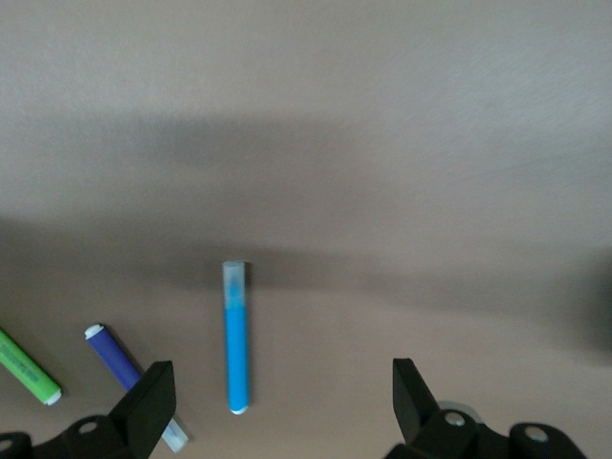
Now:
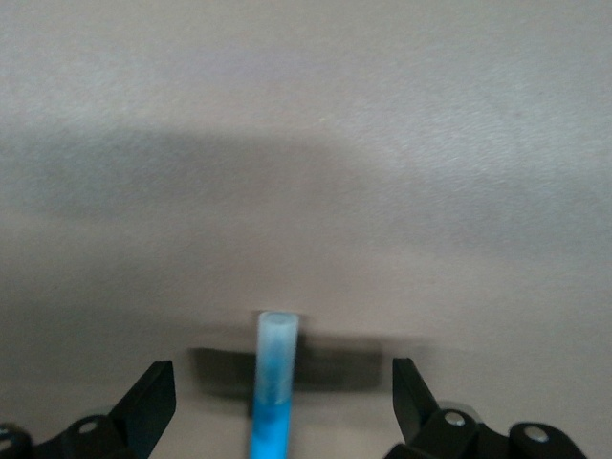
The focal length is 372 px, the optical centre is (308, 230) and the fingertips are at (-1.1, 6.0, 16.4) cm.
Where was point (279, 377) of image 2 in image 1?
[234, 294]
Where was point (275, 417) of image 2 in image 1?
[235, 316]
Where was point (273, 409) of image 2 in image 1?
[233, 312]
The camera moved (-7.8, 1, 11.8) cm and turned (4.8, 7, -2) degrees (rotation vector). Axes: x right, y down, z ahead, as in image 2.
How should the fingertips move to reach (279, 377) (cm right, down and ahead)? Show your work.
Match in image 1: (234, 294)
Lens distortion: small
Without the rotation = (234, 294) rotated by (-4.8, -7, 2) degrees = (181, 326)
Disparity in x = 181 - 279 = -98 px
Pixels from centre = 181 - 308 = -127 px
Depth = (focal length · move right - pixels from centre · move ahead) / disparity = (372 · (-7.8) - (-127) · 11.8) / (-98) = (-2901.6 - (-1498.6)) / (-98) = -1403 / (-98) = 14.3 cm
Right of the camera = (x - centre x) · depth / focal length = (279 - 308) · 14.3 / 372 = -1.1 cm
Down from the camera = (y - centre y) · depth / focal length = (377 - 230) · 14.3 / 372 = 5.7 cm
From the fingertips = (right, down, depth) - fingertips = (-1.1, 5.7, 14.3) - (-1.1, 6.0, 16.4) = (0.0, -0.3, -2.1) cm
Between the fingers? yes
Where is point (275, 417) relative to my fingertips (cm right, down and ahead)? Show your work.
Match in image 1: (235, 316)
Lens distortion: small
Without the rotation = (235, 316) rotated by (-4.8, -7, 2) degrees = (180, 349)
Disparity in x = 180 - 275 = -95 px
Pixels from centre = 180 - 308 = -128 px
Depth = (focal length · move right - pixels from centre · move ahead) / disparity = (372 · (-7.8) - (-128) · 11.8) / (-95) = (-2901.6 - (-1510.4)) / (-95) = -1391.2 / (-95) = 14.6 cm
Right of the camera = (x - centre x) · depth / focal length = (275 - 308) · 14.6 / 372 = -1.3 cm
Down from the camera = (y - centre y) · depth / focal length = (417 - 230) · 14.6 / 372 = 7.3 cm
From the fingertips = (right, down, depth) - fingertips = (-1.3, 7.3, 14.6) - (-1.1, 6.0, 16.4) = (-0.2, 1.3, -1.8) cm
Between the fingers? maybe
